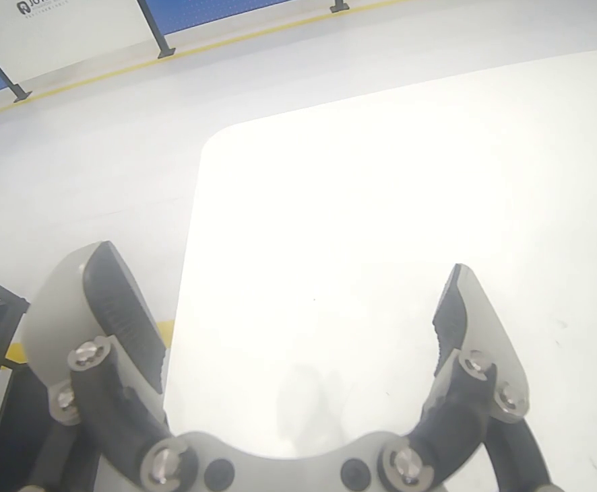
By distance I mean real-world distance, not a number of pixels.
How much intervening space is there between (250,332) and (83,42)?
3.354m

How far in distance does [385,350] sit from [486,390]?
0.555ft

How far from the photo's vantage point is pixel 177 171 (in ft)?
5.496

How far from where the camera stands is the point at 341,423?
0.214 meters

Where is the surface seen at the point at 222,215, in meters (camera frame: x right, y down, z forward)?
(-0.086, -0.035, 0.367)

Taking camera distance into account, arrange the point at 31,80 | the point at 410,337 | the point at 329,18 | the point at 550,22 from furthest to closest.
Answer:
the point at 31,80
the point at 329,18
the point at 550,22
the point at 410,337

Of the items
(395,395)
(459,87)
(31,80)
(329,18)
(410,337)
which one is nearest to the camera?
(395,395)

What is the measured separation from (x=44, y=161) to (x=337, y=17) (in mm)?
2331

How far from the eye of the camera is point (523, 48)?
5.663ft

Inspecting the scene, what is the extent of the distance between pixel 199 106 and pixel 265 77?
0.469 meters

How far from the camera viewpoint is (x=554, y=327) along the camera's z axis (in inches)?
8.81

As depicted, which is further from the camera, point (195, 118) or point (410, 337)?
point (195, 118)

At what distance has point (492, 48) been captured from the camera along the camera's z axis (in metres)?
1.781

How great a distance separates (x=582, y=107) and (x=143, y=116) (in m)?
2.331

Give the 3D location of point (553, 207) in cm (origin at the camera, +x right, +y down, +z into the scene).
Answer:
(22.9, -3.5, 28.4)

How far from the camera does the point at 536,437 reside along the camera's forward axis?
0.612 feet

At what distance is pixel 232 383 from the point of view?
247 millimetres

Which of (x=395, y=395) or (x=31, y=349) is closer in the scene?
(x=31, y=349)

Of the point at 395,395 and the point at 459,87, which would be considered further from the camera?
the point at 459,87

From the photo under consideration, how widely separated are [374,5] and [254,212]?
2848 millimetres

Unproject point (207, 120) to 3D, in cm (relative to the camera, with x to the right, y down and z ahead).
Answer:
(-54.0, -74.6, 191.6)

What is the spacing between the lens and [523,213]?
0.288 m

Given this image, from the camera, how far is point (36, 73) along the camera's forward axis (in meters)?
2.690
